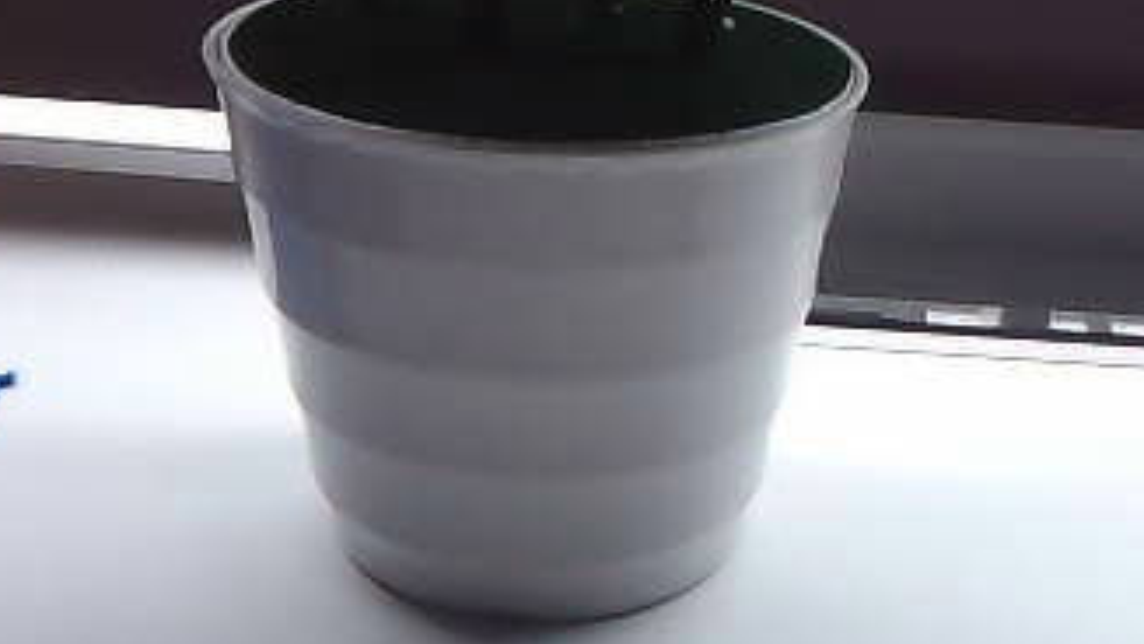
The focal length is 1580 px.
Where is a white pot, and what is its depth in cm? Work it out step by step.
Location: (537, 337)
Edges: (276, 301), (800, 326)
Span in the image = sqrt((800 - 276)**2 + (326 - 301)**2) = 525 px
Actual span ~ 12.5 cm
Depth = focal length * actual span / span in the image = 1580 * 12.5 / 525 = 37.6 cm
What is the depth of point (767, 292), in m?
0.371
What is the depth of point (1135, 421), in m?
0.528
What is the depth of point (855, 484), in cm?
47.4
